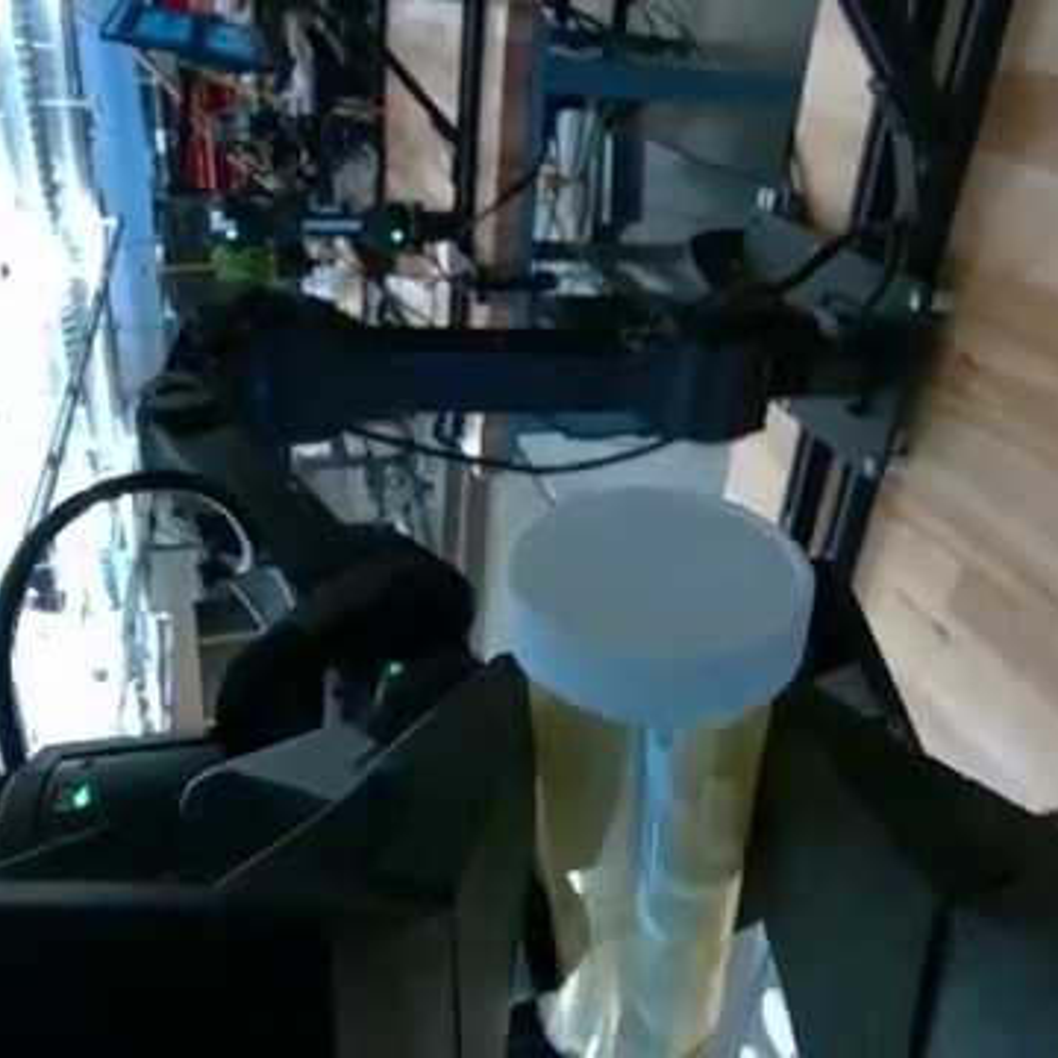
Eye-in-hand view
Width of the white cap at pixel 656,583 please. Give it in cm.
2.8 cm
